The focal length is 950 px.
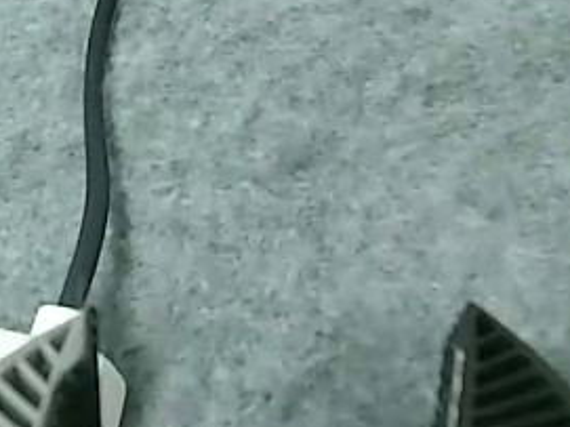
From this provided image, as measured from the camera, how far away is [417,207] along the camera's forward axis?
7.88 inches

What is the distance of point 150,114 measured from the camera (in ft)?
0.749

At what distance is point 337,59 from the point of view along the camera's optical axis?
0.223 meters

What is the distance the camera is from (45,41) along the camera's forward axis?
0.250 m

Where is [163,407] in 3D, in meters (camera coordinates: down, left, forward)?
(0.039, 0.025, 0.191)

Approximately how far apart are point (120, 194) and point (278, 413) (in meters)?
0.065

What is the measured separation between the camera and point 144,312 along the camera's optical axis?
7.98 inches

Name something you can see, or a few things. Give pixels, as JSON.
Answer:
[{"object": "black cord", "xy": [95, 110]}]

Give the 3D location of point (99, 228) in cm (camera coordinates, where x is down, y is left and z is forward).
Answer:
(0.3, 4.1, 20.7)

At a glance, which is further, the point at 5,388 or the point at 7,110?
the point at 7,110

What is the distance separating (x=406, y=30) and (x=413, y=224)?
0.051 metres

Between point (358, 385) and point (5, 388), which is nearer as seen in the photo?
point (5, 388)

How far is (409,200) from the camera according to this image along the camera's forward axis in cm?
20.1

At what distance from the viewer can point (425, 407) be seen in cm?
18.0

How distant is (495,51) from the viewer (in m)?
0.214

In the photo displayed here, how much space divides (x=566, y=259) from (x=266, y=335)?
0.196ft

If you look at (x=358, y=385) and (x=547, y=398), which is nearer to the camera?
(x=547, y=398)

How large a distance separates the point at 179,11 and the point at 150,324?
0.285 feet
